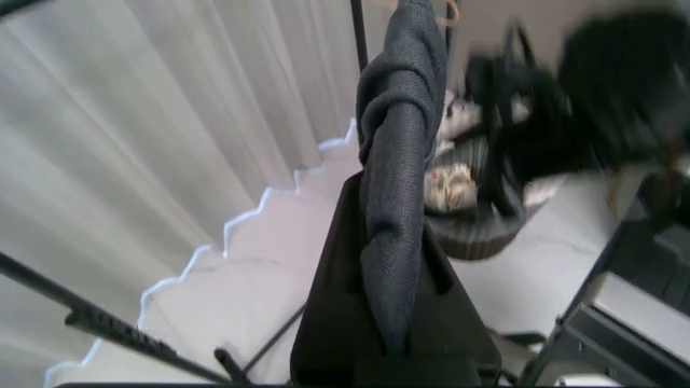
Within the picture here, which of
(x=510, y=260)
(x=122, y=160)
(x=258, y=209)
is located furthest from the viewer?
(x=258, y=209)

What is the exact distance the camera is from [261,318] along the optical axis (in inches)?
49.31

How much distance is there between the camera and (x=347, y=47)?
1502 mm

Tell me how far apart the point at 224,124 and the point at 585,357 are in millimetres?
1185

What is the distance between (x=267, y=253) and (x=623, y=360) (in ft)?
3.929

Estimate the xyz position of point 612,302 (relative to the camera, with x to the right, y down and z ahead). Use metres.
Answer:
(0.322, 0.126, 0.416)

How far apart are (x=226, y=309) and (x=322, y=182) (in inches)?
26.41

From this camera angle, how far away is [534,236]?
50.49 inches

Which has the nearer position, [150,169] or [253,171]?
[150,169]

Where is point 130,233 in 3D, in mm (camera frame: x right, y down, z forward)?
(-721, 123, 1183)

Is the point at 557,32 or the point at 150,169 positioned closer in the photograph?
the point at 150,169

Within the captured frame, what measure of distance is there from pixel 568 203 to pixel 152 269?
1.620 metres

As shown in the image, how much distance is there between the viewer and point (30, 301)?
1.042 metres

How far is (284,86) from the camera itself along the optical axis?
134.9 cm

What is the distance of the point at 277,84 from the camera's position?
1323mm

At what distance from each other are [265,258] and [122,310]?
0.540 meters

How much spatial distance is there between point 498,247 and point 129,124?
121.9 cm

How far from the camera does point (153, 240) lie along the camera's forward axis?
1265mm

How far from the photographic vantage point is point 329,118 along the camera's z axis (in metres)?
1.635

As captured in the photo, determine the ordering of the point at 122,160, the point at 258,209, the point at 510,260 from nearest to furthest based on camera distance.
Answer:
the point at 122,160
the point at 510,260
the point at 258,209

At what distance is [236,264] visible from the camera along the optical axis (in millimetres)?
1409

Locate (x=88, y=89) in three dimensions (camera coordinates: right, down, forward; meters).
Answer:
(-0.659, -0.278, 0.897)

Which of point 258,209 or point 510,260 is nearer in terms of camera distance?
point 510,260
